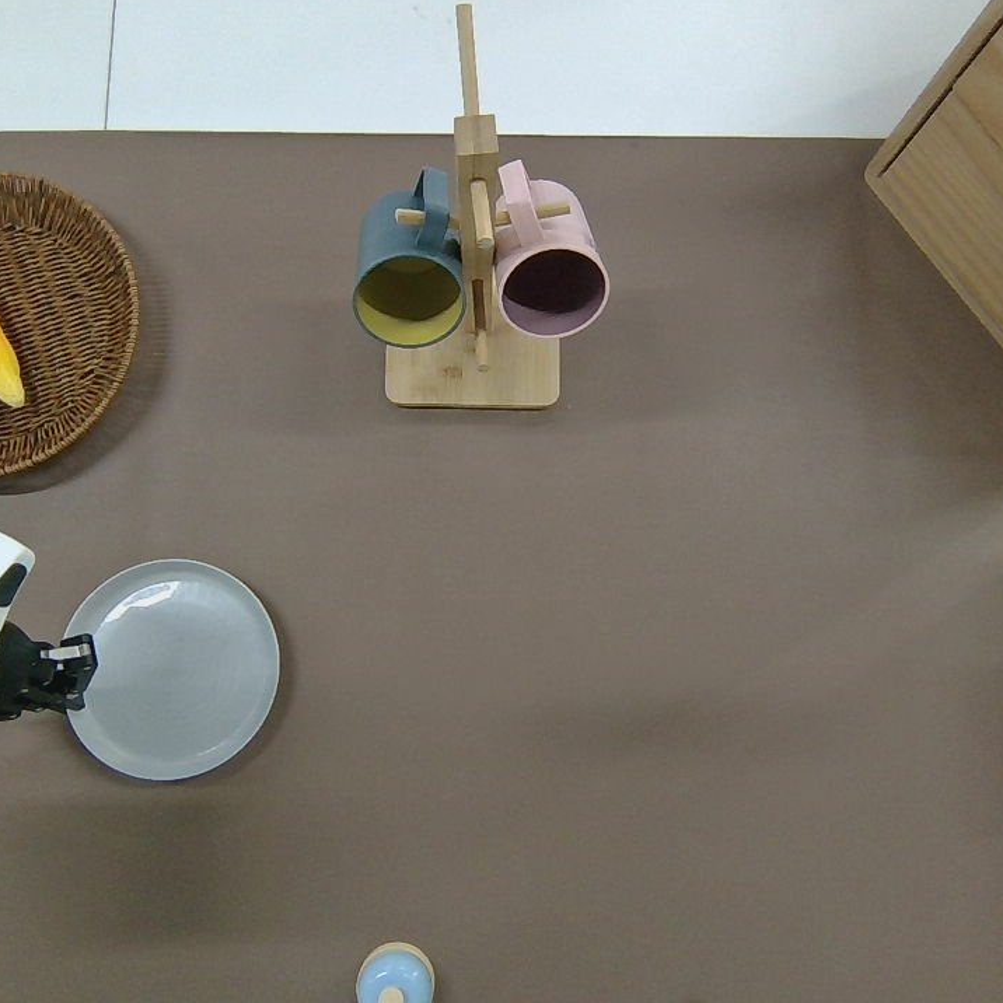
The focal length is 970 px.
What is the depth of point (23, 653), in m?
0.695
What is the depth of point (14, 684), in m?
0.688
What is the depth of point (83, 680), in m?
0.767
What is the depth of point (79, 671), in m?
0.750
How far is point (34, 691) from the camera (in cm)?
73.1
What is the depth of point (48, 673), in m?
0.730
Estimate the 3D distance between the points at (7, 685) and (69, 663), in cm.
6.8
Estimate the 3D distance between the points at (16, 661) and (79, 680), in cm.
8.4
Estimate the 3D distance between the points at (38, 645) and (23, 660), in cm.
3.0
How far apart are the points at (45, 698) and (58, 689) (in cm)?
1.7
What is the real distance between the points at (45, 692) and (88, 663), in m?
0.043
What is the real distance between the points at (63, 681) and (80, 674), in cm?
3.5
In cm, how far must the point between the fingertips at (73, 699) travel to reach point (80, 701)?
1.3
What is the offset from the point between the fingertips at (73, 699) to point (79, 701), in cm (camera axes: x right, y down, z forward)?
0.9, -0.1, -1.0
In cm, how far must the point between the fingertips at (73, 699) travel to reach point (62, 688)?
5.2
